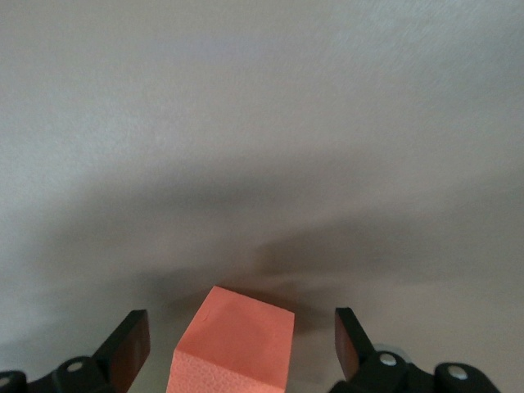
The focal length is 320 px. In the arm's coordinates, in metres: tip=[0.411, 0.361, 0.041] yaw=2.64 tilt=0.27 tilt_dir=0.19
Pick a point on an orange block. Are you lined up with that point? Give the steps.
Orange block: at (233, 350)
Where the gripper would land: (260, 270)
Error right in the picture ≈ -0.004 m
Error up in the picture ≈ -0.019 m
Picture right, in the arm's axes = (cos(yaw), sin(yaw)) = (cos(2.64), sin(2.64)) = (-0.877, 0.481)
Picture up, in the arm's axes = (-sin(yaw), cos(yaw)) = (-0.481, -0.877)
Move = error right × picture right + error up × picture up = -0.004 × (-0.877, 0.481) + (-0.019) × (-0.481, -0.877) = (0.013, 0.015) m
Target = tip + move = (0.411, 0.361) + (0.013, 0.015) = (0.424, 0.376) m
Distance to move = √(0.013² + 0.015²) = 0.01985 m
Lined up (within 0.02 m)? 0.01985 < 0.02, so yes
